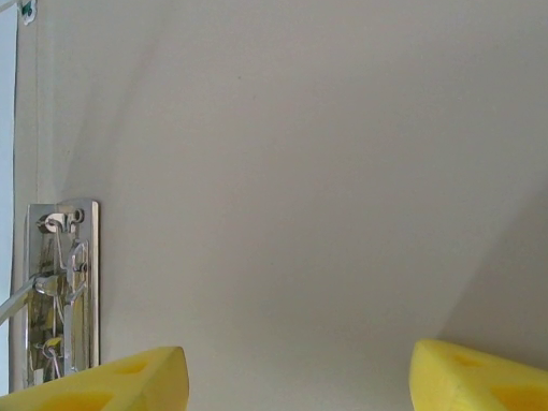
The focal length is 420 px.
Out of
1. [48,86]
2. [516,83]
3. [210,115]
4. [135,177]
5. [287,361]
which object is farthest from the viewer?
[48,86]

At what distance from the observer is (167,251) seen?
0.141 metres

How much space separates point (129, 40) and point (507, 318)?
0.151m

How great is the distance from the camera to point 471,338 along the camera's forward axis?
0.085 meters

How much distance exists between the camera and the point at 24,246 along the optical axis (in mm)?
192

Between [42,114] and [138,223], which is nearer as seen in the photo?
[138,223]

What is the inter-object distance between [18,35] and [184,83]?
0.408 ft

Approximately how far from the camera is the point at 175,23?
0.470ft

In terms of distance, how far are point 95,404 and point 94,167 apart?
0.114 meters

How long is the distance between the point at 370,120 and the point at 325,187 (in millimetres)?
20

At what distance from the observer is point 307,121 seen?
0.364ft

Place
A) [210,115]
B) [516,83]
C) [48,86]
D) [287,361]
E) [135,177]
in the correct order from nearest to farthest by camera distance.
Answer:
[516,83], [287,361], [210,115], [135,177], [48,86]

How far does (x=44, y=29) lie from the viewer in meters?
0.194

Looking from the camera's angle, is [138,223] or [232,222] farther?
[138,223]

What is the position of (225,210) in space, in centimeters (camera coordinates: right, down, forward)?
(-1.4, 0.2, 12.6)

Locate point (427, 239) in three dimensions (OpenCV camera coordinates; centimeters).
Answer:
(3.4, 0.8, 9.1)

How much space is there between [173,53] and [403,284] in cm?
10.6

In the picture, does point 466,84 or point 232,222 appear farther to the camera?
point 232,222

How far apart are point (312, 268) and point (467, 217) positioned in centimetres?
4.0

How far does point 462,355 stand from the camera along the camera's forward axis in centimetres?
8.0

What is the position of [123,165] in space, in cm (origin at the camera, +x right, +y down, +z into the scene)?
(-5.5, -1.5, 15.7)

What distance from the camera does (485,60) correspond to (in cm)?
8.6

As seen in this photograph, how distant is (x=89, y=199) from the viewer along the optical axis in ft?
0.549
